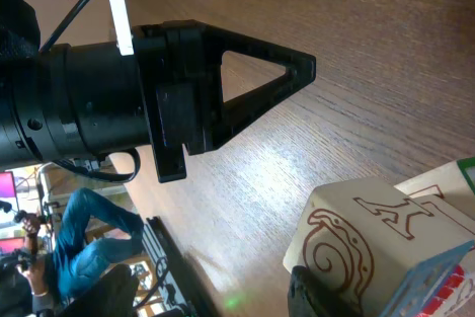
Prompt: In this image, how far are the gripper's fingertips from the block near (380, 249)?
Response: approx. 46 mm

